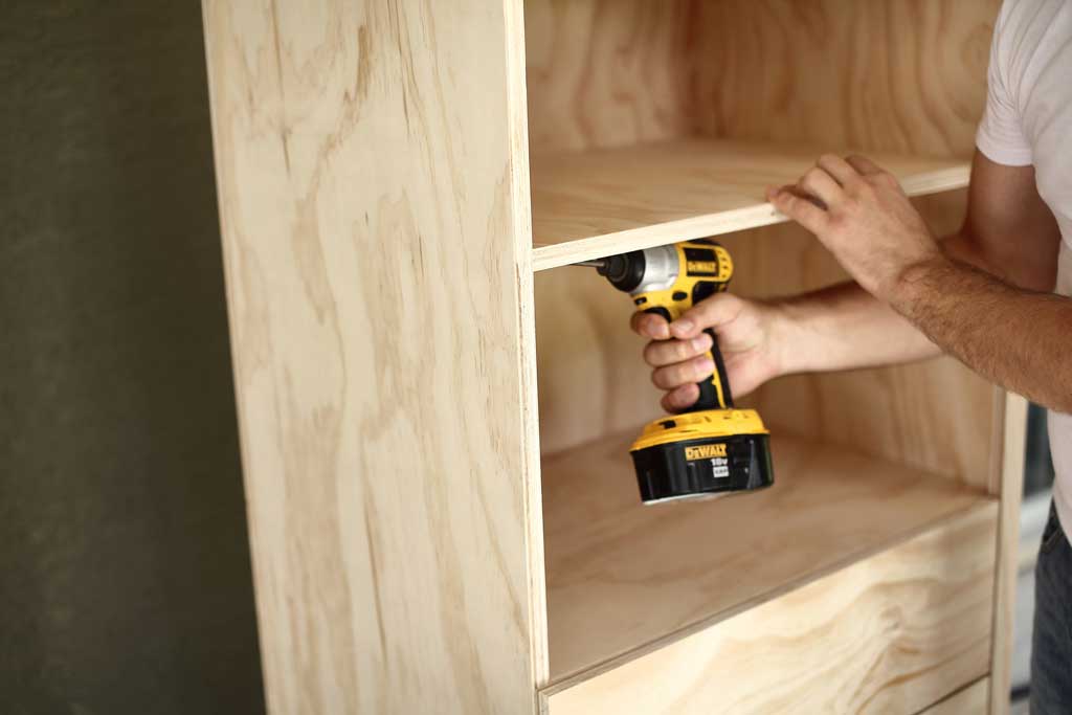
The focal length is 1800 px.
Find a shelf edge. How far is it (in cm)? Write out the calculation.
Location: (762, 597)
Opposite edges: (540, 690), (997, 500)
Size in the image = √((997 - 540)² + (690 - 500)²) = 495 px
Actual size ≈ 43.8 cm
Depth = focal length × actual size / size in the image = 1800 × 43.8 / 495 = 159.3 cm
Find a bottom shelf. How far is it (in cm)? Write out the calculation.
Location: (710, 541)
Opposite edges: (549, 580), (986, 496)
Size in the image = √((986 - 549)² + (580 - 496)²) = 445 px
Actual size ≈ 44.5 cm
Depth = focal length × actual size / size in the image = 1800 × 44.5 / 445 = 180.0 cm
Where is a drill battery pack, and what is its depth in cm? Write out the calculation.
Location: (702, 455)
Opposite edges: (633, 465), (768, 446)
Size in the image = √((768 - 633)² + (465 - 446)²) = 136 px
Actual size ≈ 12.2 cm
Depth = focal length × actual size / size in the image = 1800 × 12.2 / 136 = 161.5 cm
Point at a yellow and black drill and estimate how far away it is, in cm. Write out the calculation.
Location: (712, 419)
Opposite edges: (663, 246), (712, 494)
Size in the image = √((712 - 663)² + (494 - 246)²) = 253 px
Actual size ≈ 22.9 cm
Depth = focal length × actual size / size in the image = 1800 × 22.9 / 253 = 162.9 cm
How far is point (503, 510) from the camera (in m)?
1.46
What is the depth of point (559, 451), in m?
2.07
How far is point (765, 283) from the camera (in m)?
2.09
